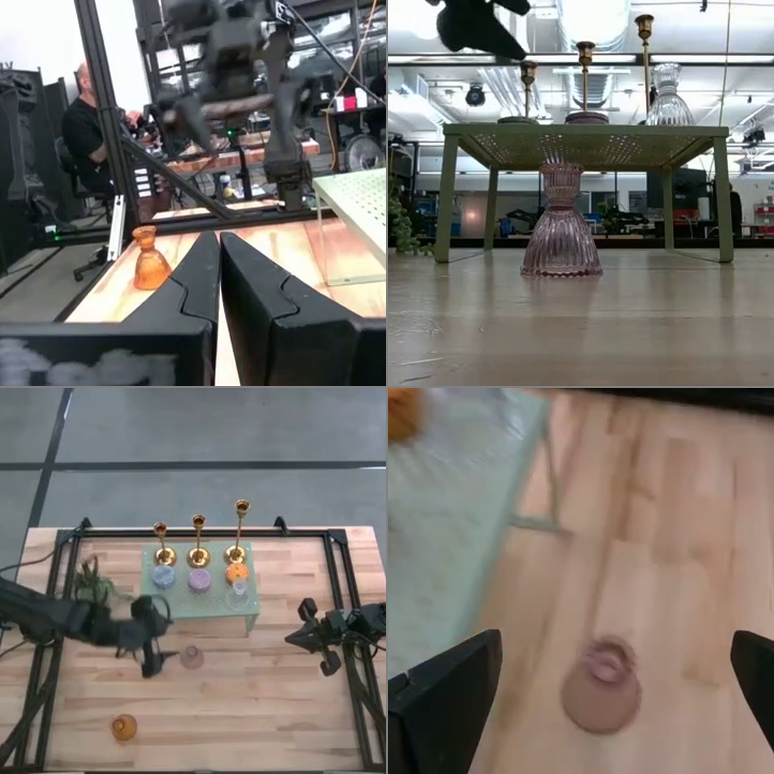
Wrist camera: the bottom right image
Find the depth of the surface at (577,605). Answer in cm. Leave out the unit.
35.4
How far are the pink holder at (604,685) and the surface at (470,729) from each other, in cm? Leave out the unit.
23.8
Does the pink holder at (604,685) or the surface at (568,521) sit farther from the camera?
surface at (568,521)
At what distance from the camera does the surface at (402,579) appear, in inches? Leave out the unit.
7.8
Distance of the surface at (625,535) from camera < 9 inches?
No.
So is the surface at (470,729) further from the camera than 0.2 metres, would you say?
No.
